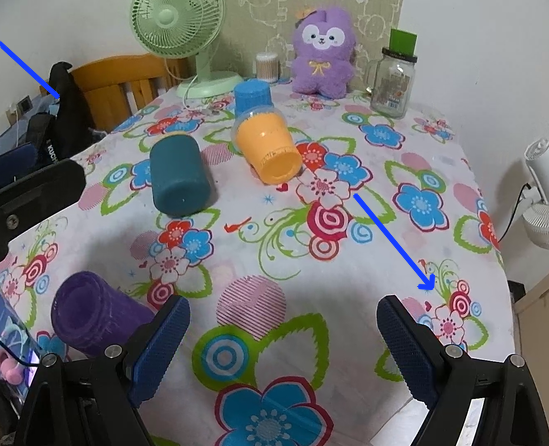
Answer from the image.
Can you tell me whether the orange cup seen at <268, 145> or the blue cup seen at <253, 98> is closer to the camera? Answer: The orange cup
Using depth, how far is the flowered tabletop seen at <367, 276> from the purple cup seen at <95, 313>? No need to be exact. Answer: ~22 centimeters
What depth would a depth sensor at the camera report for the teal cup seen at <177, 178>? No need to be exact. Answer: ~24 centimeters
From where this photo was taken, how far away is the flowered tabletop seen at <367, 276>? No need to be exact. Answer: ~22 centimeters
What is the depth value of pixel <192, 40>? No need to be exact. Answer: ~40 centimeters
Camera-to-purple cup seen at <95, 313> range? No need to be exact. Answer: ~12 centimeters
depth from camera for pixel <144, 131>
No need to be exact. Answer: ~43 centimeters
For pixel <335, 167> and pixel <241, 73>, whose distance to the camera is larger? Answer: Pixel <241, 73>
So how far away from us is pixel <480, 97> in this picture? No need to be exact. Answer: ~43 centimeters
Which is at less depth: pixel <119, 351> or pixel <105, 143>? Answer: Pixel <119, 351>
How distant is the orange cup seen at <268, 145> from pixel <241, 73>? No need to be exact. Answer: ~48 centimeters
